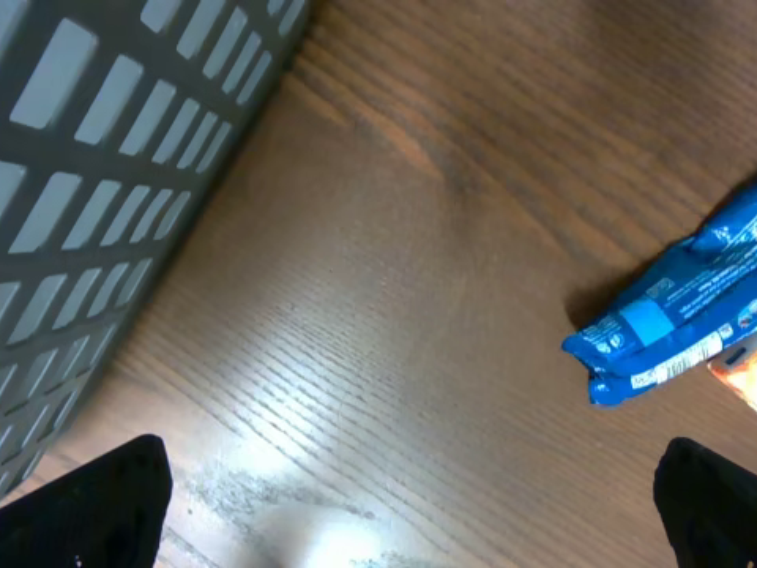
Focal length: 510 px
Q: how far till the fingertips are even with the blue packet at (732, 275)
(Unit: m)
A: 0.16
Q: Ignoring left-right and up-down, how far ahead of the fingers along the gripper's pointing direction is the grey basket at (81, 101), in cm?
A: 7
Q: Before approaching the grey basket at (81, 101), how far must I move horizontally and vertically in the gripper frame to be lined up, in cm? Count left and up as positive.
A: [8, 6]
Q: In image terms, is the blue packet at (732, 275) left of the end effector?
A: No.
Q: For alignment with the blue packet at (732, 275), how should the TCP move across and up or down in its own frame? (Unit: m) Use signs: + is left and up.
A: [-0.16, -0.04]
